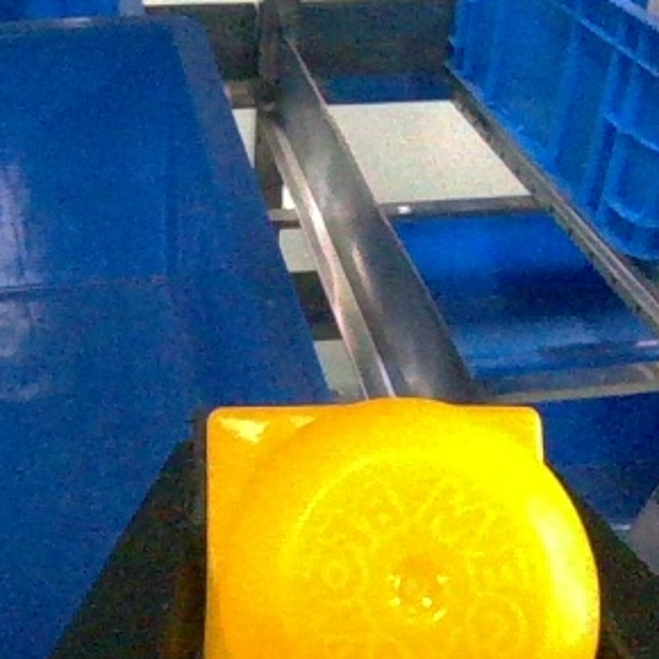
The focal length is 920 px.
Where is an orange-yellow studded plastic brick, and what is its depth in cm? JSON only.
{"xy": [405, 603], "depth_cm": 6.3}
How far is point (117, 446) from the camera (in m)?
0.47
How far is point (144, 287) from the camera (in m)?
0.57
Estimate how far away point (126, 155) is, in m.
0.53
